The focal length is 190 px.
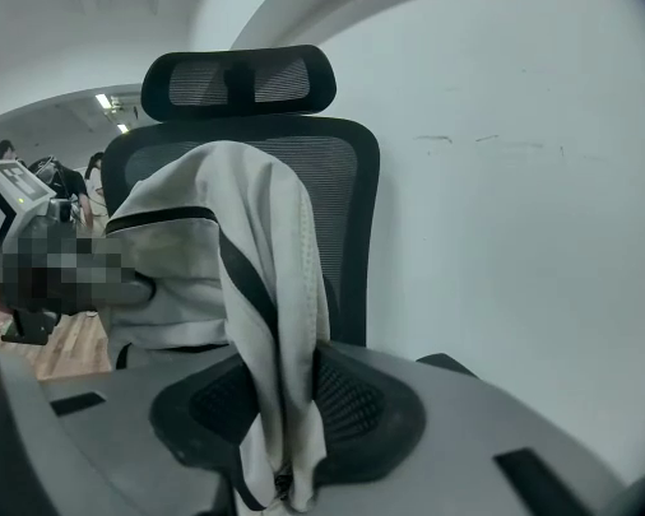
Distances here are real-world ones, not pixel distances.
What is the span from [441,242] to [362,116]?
33.9 centimetres

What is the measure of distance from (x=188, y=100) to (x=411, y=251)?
537mm

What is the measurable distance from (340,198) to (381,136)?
0.189 metres

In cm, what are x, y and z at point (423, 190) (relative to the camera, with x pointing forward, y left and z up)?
(36.0, -20.8, 13.1)

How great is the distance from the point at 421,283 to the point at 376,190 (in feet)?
0.734

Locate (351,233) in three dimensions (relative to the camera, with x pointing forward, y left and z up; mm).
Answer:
(380, -57, 47)

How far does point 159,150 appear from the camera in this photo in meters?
0.223

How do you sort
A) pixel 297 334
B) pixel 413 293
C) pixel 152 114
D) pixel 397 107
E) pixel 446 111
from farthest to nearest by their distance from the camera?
pixel 413 293
pixel 397 107
pixel 446 111
pixel 152 114
pixel 297 334

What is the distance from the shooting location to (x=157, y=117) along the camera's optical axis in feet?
0.654

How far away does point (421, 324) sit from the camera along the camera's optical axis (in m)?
0.428

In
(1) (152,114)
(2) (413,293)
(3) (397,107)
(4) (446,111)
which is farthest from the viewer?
(2) (413,293)

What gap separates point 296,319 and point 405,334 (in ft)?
1.499

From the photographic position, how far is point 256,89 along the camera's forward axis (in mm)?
264

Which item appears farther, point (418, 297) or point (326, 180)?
point (418, 297)

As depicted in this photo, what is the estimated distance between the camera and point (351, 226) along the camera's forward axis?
0.375m

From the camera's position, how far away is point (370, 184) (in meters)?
0.359

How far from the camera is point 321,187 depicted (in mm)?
343

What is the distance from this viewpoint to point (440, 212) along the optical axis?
13.74 inches

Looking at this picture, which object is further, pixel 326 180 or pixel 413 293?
pixel 413 293

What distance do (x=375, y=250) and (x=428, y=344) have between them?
26.0 centimetres

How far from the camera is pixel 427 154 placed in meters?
0.329

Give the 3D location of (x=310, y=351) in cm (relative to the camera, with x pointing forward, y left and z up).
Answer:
(9.8, 0.5, -4.9)

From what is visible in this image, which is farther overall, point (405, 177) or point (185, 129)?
point (405, 177)
